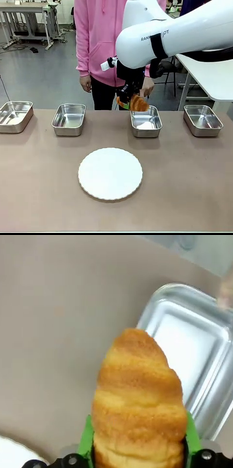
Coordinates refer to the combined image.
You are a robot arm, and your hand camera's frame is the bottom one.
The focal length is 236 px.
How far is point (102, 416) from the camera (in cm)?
11.4
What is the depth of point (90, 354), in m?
0.272
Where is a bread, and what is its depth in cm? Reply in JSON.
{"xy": [139, 404], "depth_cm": 11.2}
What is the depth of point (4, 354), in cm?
26.8
